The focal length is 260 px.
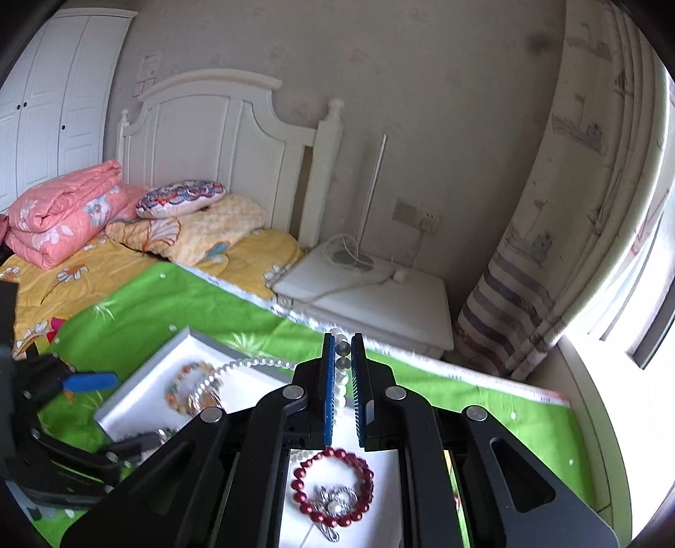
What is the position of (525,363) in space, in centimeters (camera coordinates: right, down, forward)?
(40.2, 18.4, 43.8)

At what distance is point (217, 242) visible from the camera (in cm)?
77.1

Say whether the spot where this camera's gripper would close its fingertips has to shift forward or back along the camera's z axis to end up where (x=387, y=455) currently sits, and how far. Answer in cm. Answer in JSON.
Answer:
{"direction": "forward", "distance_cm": 9.0}

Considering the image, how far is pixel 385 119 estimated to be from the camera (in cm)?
79.2

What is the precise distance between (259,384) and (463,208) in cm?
87.8

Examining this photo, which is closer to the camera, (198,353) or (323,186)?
(198,353)

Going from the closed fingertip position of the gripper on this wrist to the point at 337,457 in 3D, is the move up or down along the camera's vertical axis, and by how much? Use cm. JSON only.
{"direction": "down", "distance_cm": 12.9}

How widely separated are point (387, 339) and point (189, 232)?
674 millimetres

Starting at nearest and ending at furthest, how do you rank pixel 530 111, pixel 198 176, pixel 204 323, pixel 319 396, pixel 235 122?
pixel 319 396
pixel 204 323
pixel 530 111
pixel 235 122
pixel 198 176

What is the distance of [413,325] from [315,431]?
650 mm

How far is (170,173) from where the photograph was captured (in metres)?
1.071

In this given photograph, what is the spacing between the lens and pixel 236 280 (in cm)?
71.6

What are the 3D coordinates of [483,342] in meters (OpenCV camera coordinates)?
(0.409, 0.181, 0.645)

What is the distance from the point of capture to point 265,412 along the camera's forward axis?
68 millimetres

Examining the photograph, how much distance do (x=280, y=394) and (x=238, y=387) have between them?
0.216 metres

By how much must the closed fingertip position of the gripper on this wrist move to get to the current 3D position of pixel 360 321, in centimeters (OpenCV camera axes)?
(5.4, 7.1, 53.1)

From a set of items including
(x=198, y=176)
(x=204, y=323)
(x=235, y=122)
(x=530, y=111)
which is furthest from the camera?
(x=198, y=176)

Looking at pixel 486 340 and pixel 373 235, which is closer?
pixel 486 340

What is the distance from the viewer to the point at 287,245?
3.048 feet

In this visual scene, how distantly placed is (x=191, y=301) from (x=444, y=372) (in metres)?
0.391

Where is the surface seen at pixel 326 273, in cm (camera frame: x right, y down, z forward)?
(-4.0, -1.6, 81.6)

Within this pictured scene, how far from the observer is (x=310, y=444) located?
6.5cm

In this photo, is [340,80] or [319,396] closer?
[319,396]

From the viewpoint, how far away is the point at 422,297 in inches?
32.02

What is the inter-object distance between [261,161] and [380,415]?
105.6 cm

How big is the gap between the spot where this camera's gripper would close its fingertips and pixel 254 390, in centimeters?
17.8

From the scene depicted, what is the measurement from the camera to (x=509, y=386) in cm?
32.9
